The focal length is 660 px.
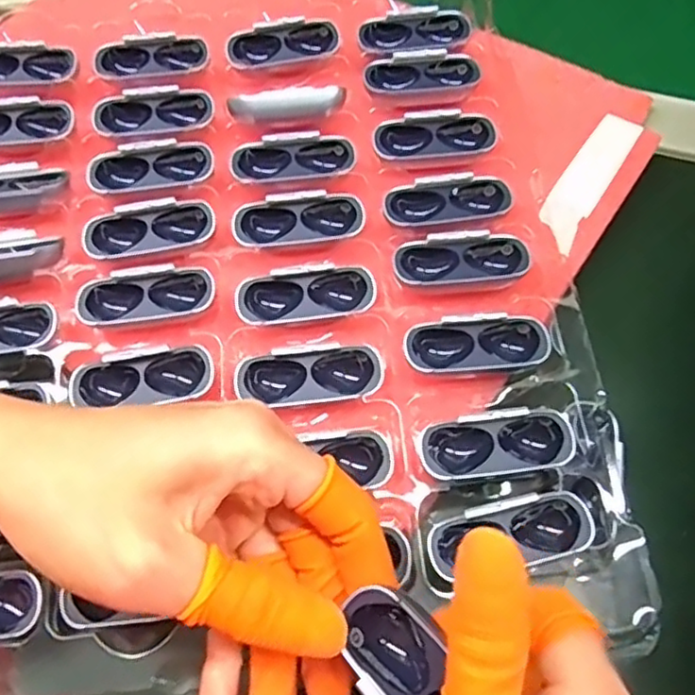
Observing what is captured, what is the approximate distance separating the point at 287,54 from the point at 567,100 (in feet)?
0.502

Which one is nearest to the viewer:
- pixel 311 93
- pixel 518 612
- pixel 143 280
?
pixel 518 612

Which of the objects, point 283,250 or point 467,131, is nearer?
point 283,250

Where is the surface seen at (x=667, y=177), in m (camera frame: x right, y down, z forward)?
(0.171, -0.091, 0.353)

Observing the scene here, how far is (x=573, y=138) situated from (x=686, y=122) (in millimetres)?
68

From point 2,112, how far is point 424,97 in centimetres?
21.4

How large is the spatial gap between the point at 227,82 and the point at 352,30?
0.073 metres

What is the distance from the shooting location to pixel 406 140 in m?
0.329

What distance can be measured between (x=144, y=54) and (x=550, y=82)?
22.0 cm

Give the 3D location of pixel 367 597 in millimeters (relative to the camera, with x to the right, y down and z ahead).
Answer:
(6, 69, 182)

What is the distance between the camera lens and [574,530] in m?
0.245

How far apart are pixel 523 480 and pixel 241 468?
0.414ft

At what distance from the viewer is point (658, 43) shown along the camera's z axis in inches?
18.87

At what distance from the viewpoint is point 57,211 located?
0.315 m

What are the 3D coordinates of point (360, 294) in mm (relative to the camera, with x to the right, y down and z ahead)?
(6, -24, 293)

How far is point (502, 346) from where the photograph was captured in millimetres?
283

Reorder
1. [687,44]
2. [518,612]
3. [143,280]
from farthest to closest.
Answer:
[687,44] > [143,280] > [518,612]

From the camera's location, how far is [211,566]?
0.545 ft

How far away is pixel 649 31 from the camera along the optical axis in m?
0.476

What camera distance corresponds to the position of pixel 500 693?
0.481 ft

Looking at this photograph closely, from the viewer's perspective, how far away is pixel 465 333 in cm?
28.0

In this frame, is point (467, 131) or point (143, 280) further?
point (467, 131)

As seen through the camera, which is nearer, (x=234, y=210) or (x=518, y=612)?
(x=518, y=612)
